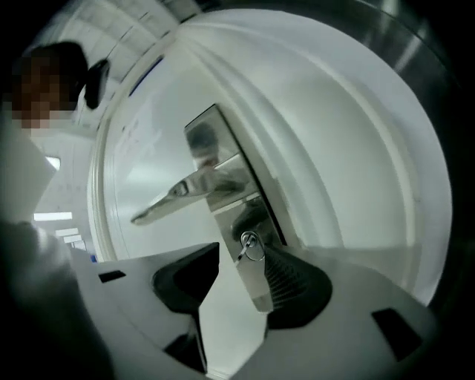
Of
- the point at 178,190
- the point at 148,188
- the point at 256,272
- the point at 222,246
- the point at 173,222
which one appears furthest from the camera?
the point at 148,188

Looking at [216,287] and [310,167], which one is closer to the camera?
[310,167]

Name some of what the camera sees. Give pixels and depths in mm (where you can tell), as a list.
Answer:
- small key [250,245]: 121 mm
- steel plate [222,185]

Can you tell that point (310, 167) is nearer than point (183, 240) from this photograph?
Yes

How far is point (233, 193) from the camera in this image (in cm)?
12.8

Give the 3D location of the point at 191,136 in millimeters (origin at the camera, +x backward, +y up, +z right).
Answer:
(-163, 85, -76)

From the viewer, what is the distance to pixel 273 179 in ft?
0.402

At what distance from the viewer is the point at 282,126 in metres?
0.097

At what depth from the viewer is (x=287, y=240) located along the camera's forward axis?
4.47 inches

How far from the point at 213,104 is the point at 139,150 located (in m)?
0.236

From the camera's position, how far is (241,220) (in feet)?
0.410

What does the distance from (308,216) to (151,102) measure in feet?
1.516

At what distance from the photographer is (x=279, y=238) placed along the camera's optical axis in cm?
11.2

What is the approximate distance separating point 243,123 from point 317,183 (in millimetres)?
113

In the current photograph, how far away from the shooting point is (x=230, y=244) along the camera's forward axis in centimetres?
13.1

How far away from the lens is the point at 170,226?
17.7cm

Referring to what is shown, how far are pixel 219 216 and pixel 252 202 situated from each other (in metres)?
0.044

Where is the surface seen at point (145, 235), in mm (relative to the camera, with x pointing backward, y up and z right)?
(-208, -110, -217)
